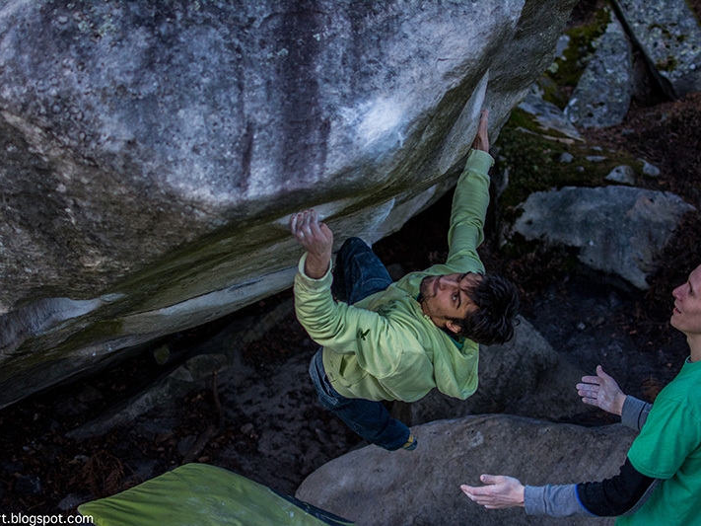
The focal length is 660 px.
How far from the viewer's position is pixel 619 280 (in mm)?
7531

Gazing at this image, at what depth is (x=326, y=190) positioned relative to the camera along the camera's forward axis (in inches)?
142

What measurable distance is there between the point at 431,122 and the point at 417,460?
3.22 m

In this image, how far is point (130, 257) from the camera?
12.5 feet

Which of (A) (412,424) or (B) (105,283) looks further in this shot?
(A) (412,424)

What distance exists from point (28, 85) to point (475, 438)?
4.40m

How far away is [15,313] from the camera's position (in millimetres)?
4837

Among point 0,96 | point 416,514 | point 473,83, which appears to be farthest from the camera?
point 416,514

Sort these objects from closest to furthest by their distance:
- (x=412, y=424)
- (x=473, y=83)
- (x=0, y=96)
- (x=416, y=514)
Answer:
(x=0, y=96) < (x=473, y=83) < (x=416, y=514) < (x=412, y=424)

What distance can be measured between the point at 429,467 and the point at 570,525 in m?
1.19

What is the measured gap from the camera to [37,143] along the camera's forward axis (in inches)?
132

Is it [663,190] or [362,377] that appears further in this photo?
[663,190]

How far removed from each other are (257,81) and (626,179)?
588cm

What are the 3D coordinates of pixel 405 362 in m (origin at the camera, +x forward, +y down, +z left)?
(3.83, 0.57, -0.32)

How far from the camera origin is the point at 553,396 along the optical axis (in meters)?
6.57

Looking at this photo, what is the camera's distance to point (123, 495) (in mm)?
4406

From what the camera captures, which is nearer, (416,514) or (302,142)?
(302,142)

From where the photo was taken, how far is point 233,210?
341cm

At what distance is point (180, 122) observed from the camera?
10.8ft

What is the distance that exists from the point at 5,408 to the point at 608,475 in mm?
5855

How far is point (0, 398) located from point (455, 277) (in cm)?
466

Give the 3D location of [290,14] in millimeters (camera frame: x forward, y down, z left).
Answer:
(3475, -1305, 316)

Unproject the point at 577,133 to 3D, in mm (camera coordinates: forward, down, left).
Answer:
(8855, -1715, -3010)
